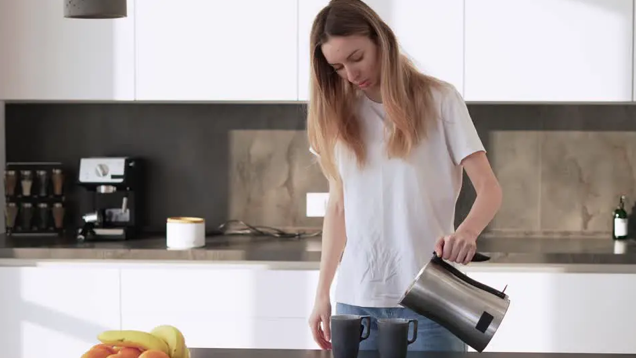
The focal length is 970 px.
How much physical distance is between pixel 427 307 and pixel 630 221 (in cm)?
223

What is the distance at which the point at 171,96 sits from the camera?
3.52 meters

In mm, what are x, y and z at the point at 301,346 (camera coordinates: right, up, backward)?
(-56, -574, -3321)

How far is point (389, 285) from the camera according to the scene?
85.1 inches

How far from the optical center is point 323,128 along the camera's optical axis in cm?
221

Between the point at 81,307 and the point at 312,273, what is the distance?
81 cm

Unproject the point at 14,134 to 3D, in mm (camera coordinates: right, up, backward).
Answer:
(-1229, 181, -3964)

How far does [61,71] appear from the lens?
3552 millimetres

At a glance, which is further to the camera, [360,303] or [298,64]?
[298,64]

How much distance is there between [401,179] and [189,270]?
137cm

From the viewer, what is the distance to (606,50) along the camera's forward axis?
3363 millimetres

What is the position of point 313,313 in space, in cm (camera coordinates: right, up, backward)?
(-1, -31, -221)

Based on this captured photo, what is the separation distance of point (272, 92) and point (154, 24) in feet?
1.61

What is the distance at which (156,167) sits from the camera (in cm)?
393

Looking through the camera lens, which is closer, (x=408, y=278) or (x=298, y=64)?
(x=408, y=278)

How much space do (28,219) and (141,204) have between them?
0.44 m

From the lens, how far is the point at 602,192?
3754 mm

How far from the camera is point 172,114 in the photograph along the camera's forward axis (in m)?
3.91

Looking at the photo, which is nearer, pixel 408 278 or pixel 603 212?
pixel 408 278

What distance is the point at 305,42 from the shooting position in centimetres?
346

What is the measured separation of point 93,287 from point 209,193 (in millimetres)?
718
